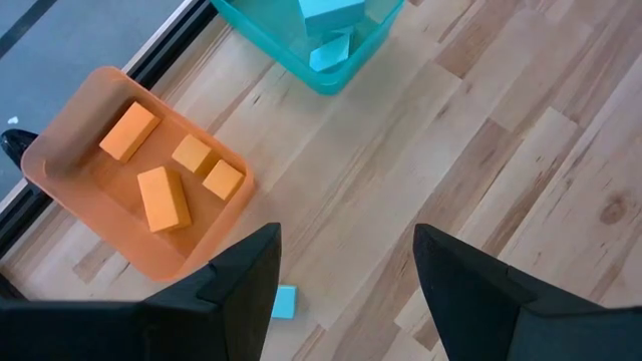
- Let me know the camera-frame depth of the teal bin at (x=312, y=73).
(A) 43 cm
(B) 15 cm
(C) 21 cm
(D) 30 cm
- (D)
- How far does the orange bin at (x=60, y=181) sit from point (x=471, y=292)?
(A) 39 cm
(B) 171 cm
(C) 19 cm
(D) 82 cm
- (A)
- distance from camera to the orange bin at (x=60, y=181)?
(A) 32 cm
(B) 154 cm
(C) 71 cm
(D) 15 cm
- (A)
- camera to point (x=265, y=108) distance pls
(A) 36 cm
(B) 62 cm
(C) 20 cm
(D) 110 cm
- (A)
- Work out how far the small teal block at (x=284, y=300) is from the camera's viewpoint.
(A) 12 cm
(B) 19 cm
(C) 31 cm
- (C)
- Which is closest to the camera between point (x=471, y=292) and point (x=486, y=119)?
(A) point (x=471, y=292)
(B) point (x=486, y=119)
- (A)
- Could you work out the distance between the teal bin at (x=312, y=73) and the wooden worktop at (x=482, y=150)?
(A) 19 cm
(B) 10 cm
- (A)
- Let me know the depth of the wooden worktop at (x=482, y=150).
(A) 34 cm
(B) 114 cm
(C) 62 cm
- (A)
